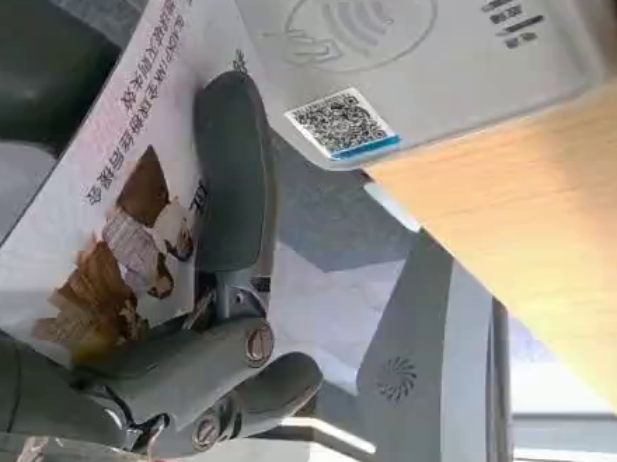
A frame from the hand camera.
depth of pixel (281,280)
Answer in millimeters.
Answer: 2196 millimeters
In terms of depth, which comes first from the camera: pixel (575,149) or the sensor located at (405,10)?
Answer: the sensor located at (405,10)
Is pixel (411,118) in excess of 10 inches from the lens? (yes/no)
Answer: no
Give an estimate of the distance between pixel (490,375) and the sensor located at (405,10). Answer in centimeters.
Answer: 158.1 centimeters
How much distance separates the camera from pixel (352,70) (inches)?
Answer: 5.8 inches
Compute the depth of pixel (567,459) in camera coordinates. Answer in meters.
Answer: 3.161 meters
